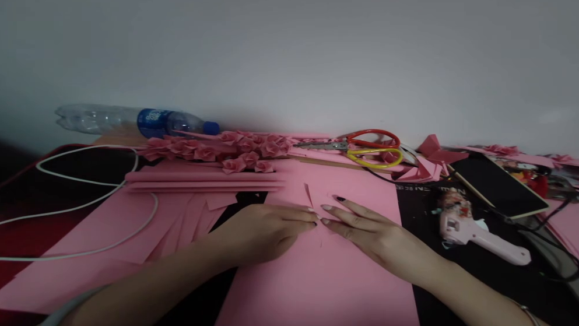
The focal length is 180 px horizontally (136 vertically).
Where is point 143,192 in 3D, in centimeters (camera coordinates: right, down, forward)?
(-20.2, 5.3, 29.5)

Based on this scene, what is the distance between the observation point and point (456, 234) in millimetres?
236

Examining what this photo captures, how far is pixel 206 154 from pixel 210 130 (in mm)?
66

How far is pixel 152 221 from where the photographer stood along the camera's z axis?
270mm

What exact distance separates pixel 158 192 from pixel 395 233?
326 mm

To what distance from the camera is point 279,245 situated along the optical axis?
0.690ft

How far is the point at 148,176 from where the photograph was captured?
30.7cm

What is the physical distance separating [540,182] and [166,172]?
2.154 ft

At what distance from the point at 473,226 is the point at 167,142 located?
49.5 centimetres

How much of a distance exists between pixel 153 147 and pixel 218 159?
0.317ft

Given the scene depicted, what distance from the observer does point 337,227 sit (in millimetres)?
247

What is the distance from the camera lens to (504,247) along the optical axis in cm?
22.5

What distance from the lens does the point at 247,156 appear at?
0.315m

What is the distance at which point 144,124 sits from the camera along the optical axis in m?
0.330

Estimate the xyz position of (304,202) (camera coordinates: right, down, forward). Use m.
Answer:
(0.025, 0.081, 0.289)

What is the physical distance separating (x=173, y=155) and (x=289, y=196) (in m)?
0.206

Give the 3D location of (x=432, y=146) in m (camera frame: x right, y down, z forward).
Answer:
(0.291, -0.045, 0.334)

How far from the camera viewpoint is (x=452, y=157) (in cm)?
31.1
